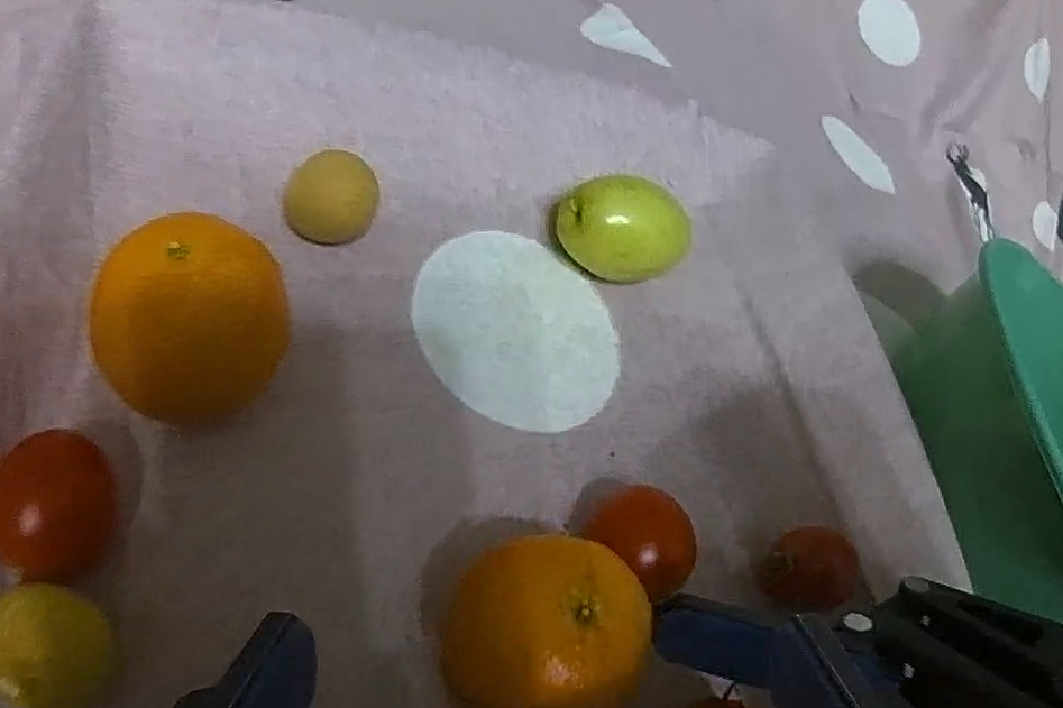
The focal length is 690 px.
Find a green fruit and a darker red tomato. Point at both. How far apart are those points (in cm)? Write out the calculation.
Green fruit: at (620, 227), depth ≈ 20.7 cm
Darker red tomato: at (639, 521), depth ≈ 16.7 cm
Difference across the image ≈ 8.5 cm
Depth difference = 20.7 - 16.7 = 4.0 cm
Distance = √(difference across the image² + depth difference²) = √(8.5² + 4.0²) = 9.4 cm
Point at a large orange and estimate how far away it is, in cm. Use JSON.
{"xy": [190, 297], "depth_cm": 12.0}
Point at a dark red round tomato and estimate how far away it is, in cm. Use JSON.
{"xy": [53, 496], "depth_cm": 10.4}
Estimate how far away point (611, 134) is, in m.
0.239
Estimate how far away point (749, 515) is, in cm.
20.7
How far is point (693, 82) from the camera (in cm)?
33.0
